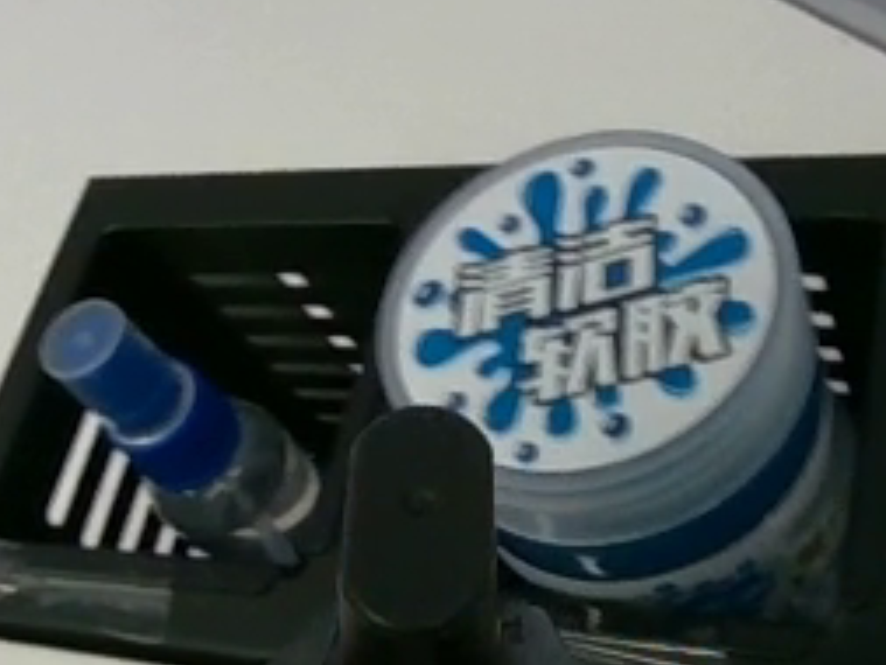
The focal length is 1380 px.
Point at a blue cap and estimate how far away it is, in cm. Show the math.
Location: (169, 421)
Edges: (61, 313), (222, 474)
Span in the image = sqrt((222 - 61)^2 + (474 - 313)^2) = 228 px
True span ≈ 4.5 cm
Distance = focal length * true span / span in the image = 1380 * 4.5 / 228 = 27.2 cm
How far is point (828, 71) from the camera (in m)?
0.421
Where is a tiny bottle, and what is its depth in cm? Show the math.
Location: (232, 484)
Edges: (142, 475), (223, 394)
Span in the image = sqrt((223 - 142)^2 + (475 - 394)^2) = 115 px
True span ≈ 2.3 cm
Distance = focal length * true span / span in the image = 1380 * 2.3 / 115 = 27.6 cm
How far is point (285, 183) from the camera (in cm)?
28.7
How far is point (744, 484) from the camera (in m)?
0.201
